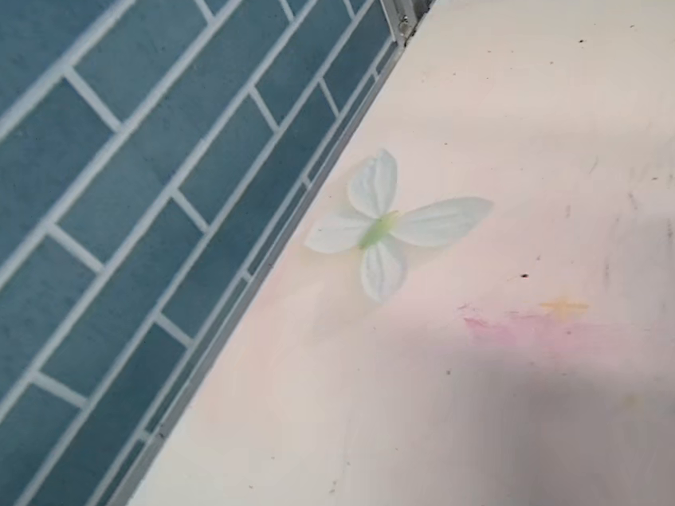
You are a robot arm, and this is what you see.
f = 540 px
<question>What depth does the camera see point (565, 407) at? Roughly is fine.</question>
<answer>approximately 21 cm</answer>
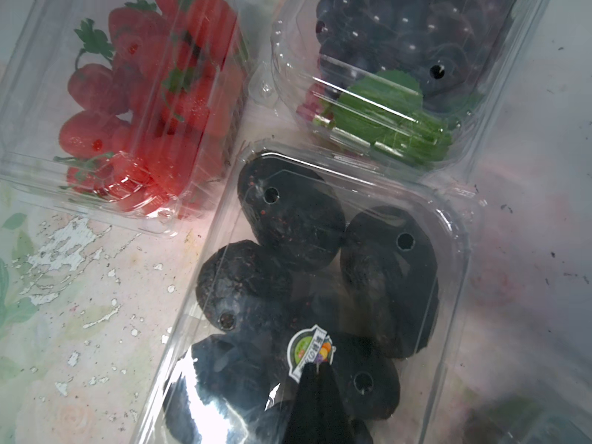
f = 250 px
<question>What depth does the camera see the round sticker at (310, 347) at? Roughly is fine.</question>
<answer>approximately 12 cm</answer>
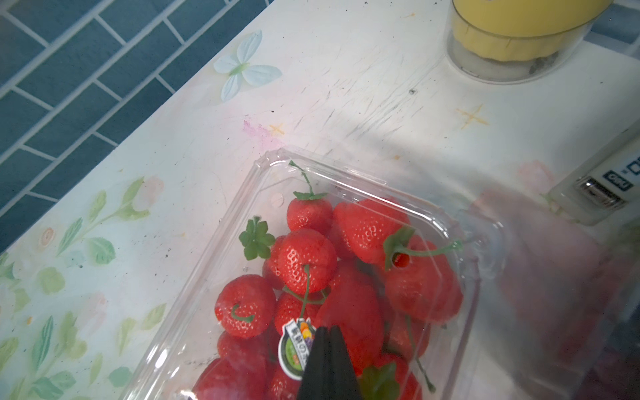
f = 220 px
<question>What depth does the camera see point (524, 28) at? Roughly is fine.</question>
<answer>approximately 16 cm</answer>
